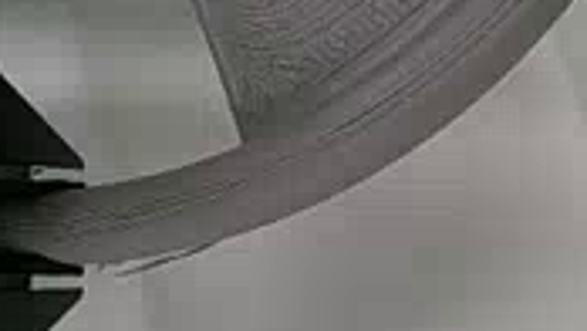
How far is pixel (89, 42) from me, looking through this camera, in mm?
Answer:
330 mm or so.
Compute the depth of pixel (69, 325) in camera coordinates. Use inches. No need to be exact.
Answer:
That's 12 in.
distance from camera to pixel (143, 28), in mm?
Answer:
About 338 mm.
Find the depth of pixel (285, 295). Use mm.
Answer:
It's about 331 mm away.
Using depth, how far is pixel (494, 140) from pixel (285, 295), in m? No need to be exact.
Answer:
Just about 0.16 m.
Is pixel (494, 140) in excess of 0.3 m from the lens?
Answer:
Yes.
